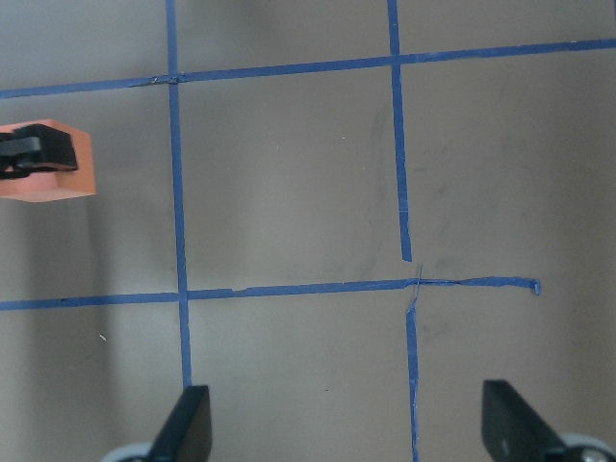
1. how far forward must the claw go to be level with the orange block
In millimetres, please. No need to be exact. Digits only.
178
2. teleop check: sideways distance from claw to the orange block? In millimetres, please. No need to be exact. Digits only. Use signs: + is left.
+212
